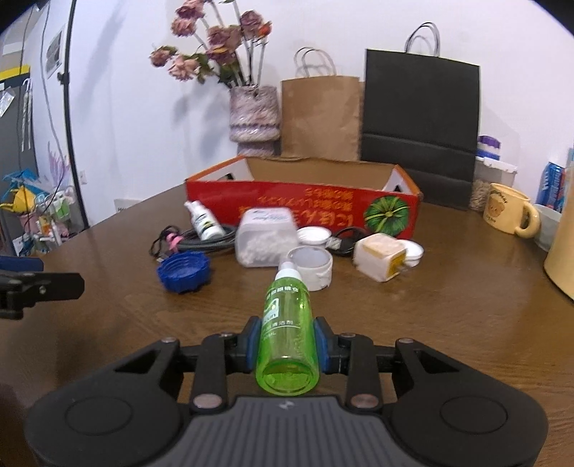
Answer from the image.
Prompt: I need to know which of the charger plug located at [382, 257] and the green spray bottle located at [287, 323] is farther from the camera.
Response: charger plug

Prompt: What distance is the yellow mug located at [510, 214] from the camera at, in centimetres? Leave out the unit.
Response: 37.1

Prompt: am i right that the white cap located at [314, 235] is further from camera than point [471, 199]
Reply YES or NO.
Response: NO

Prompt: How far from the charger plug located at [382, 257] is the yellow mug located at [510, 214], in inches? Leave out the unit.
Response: 13.9

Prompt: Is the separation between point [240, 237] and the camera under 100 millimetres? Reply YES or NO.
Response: NO

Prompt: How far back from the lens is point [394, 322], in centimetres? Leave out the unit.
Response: 20.6

